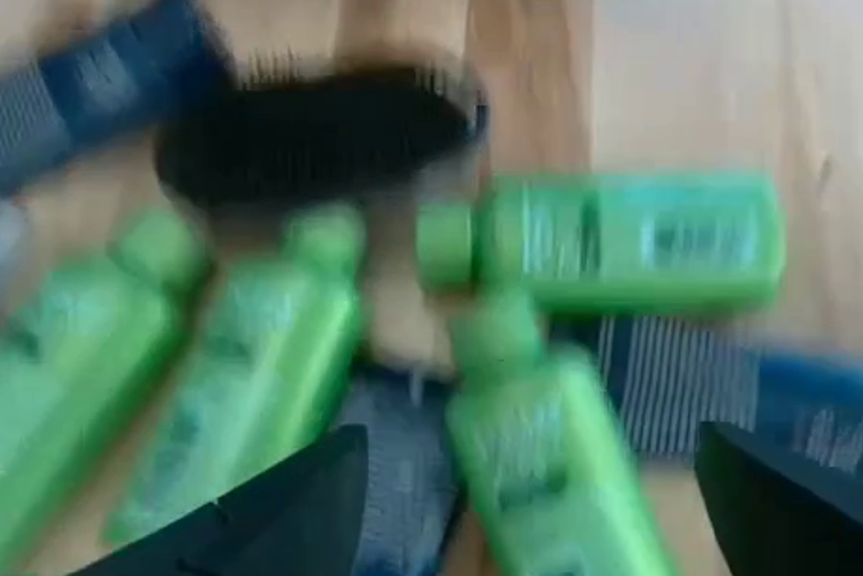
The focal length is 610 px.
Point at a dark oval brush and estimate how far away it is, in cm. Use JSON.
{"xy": [320, 132], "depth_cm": 18.6}
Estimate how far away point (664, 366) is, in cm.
16.2
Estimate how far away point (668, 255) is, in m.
0.16
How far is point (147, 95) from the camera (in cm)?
17.9
